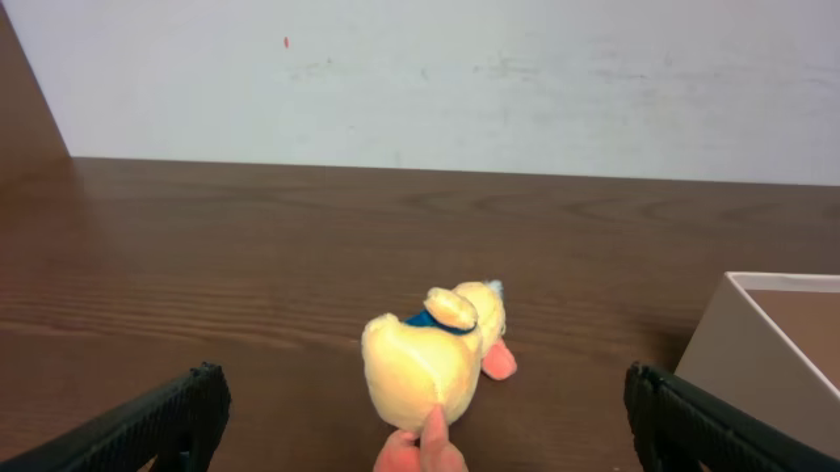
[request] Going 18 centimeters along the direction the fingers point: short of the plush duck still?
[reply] no
